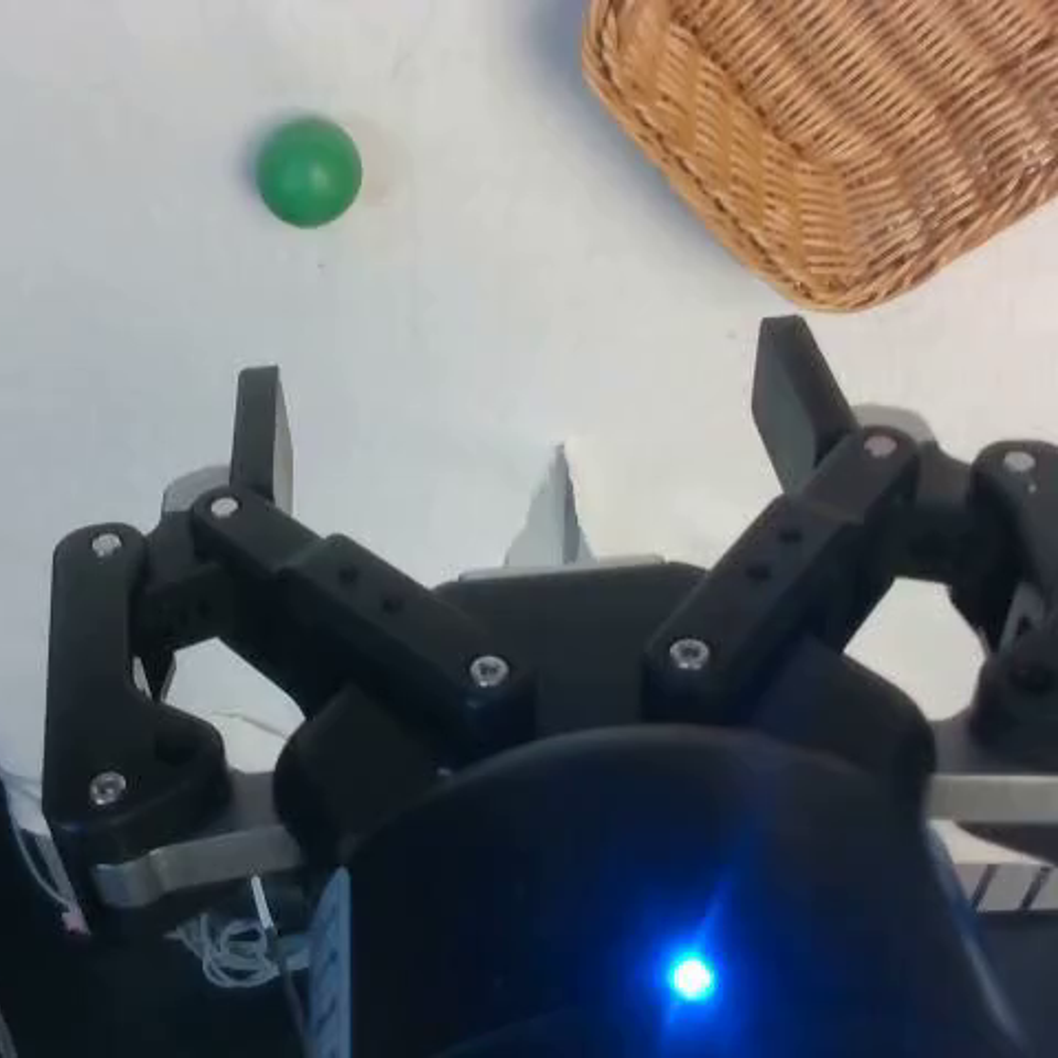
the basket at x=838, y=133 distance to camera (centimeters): 55
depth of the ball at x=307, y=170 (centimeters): 54
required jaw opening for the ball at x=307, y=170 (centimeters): 4
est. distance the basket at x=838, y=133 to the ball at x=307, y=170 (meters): 0.22
